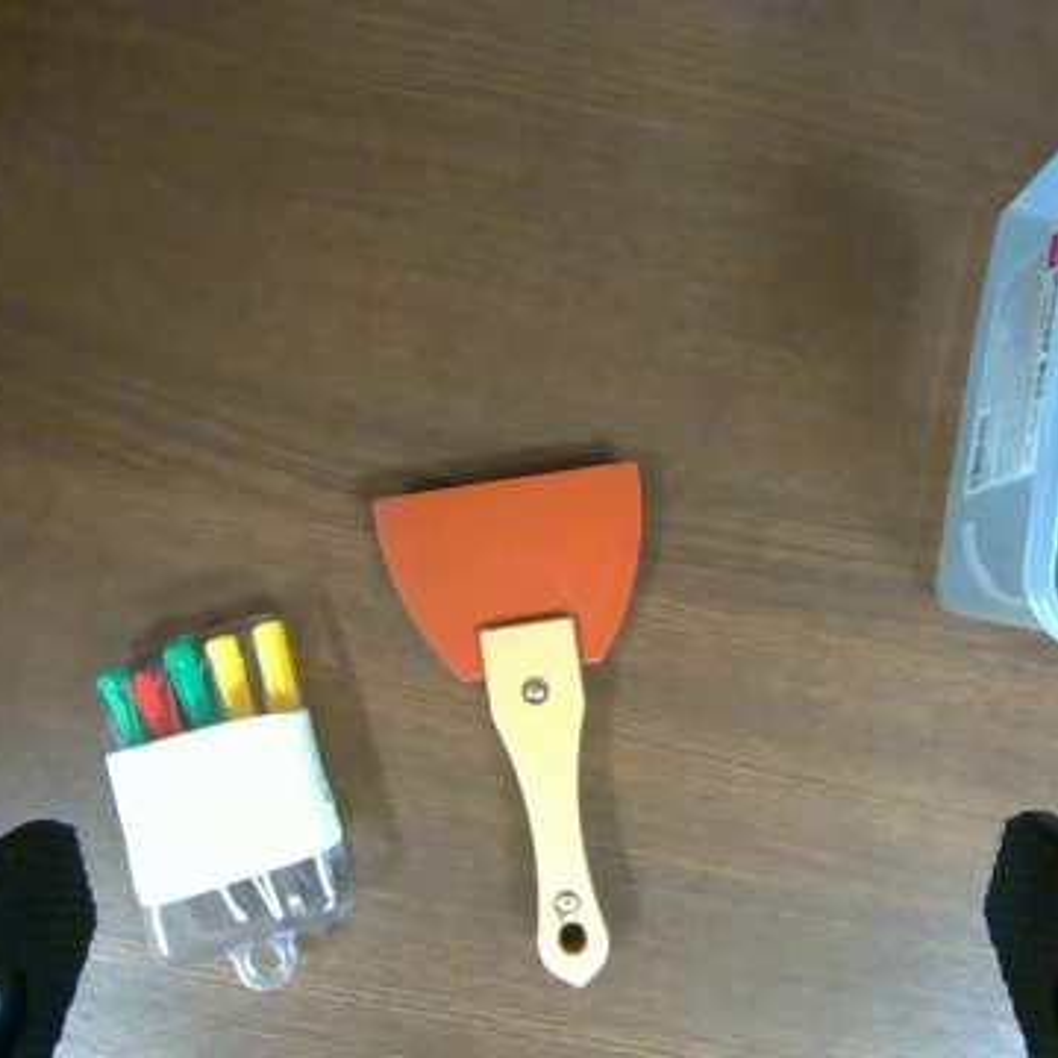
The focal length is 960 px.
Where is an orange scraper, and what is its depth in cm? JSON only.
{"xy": [515, 553], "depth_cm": 35.0}
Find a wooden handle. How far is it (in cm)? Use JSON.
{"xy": [533, 671], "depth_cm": 34.3}
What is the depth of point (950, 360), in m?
0.372
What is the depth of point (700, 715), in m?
0.358
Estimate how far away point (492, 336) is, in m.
0.373
